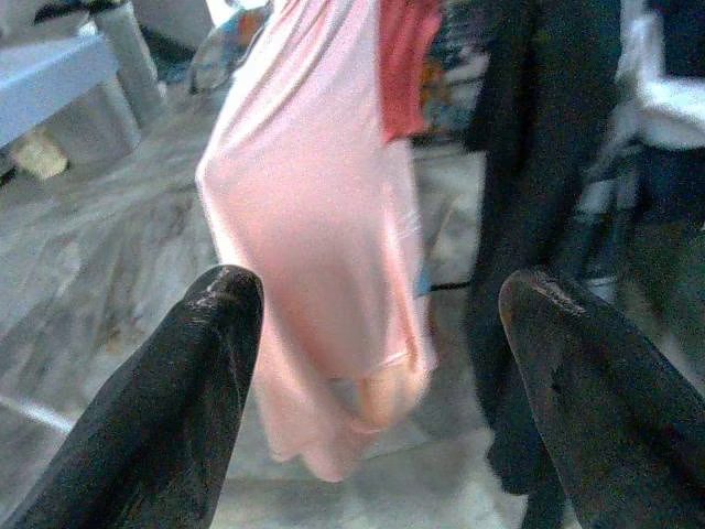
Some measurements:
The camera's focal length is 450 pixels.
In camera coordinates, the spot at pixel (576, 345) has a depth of seven centimetres.
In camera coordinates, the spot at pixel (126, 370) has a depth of six centimetres.
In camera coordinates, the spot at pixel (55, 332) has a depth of one hundred twelve centimetres.
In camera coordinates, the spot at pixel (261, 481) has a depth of seventy-nine centimetres.
